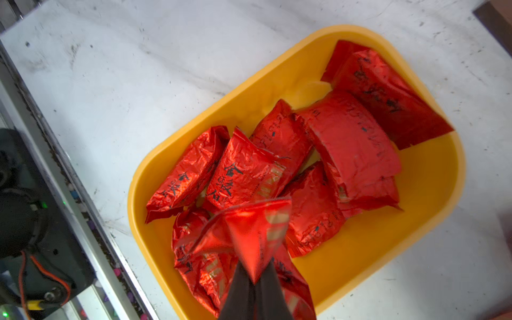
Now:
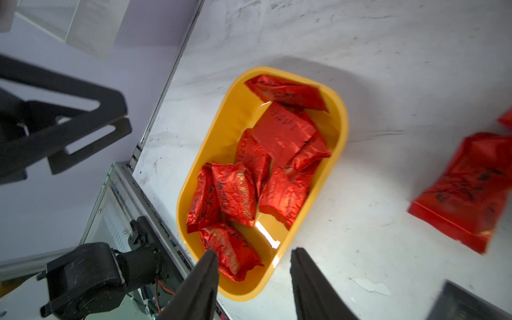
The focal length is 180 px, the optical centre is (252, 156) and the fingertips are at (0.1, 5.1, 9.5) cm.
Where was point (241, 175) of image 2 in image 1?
[275, 174]
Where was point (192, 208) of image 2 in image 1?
[171, 188]
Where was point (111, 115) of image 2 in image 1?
out of view
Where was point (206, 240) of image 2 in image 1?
[182, 247]
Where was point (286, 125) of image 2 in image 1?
[372, 144]
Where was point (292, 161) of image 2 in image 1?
[356, 190]
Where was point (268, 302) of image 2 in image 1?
out of view
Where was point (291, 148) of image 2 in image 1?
[363, 176]
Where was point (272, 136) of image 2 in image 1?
[349, 147]
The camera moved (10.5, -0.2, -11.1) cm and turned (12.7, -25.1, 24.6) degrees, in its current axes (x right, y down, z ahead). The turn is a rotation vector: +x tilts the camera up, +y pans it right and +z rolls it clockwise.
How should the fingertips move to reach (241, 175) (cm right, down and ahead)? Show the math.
Same point in image 1: (275, 174)
Lens distortion: small
Corrected for the turn = (275, 174) rotated by (-12.7, 25.1, -24.6) degrees = (384, 189)
Disparity in x = 384 - 241 = 143 px
Pixels from centre = 384 - 252 = 132 px
Depth = (focal length * move right - pixels from centre * move ahead) / disparity = (180 * 10.5 - 132 * (-11.1)) / 143 = (1890 - (-1465.2)) / 143 = 3355.2 / 143 = 23.5 cm
Right of the camera ≈ -1.5 cm
Down from the camera ≈ 2.3 cm
From the fingertips = (right, down, depth) - fingertips = (-1.5, 2.3, 23.5) - (0.1, 5.1, 9.5) = (-1.6, -2.8, 14.0) cm
Between the fingers? no
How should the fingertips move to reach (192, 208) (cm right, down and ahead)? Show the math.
Same point in image 1: (171, 188)
Lens distortion: small
Corrected for the turn = (171, 188) rotated by (-12.7, 25.1, -24.6) degrees = (279, 242)
Disparity in x = 279 - 192 = 87 px
Pixels from centre = 279 - 252 = 27 px
Depth = (focal length * move right - pixels from centre * move ahead) / disparity = (180 * 10.5 - 27 * (-11.1)) / 87 = (1890 - (-299.7)) / 87 = 2189.7 / 87 = 25.2 cm
Right of the camera ≈ -8.4 cm
Down from the camera ≈ 6.8 cm
From the fingertips = (right, down, depth) - fingertips = (-8.4, 6.8, 25.2) - (0.1, 5.1, 9.5) = (-8.5, 1.7, 15.7) cm
Between the fingers? no
